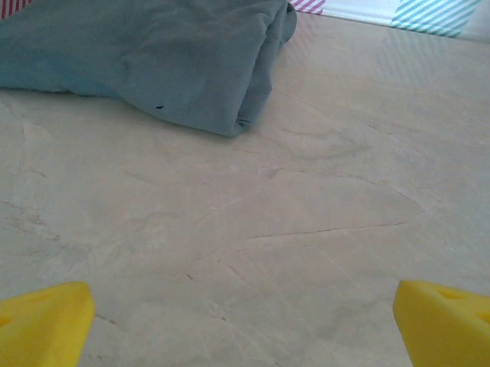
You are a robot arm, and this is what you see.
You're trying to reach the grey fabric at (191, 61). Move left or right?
Left, as far as I can tell.

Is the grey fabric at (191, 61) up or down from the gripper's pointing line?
You'd move up.

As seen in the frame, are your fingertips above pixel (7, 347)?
Yes.

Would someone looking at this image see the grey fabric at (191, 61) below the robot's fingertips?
No.

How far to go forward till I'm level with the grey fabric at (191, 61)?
5.8 in from the fingertips.

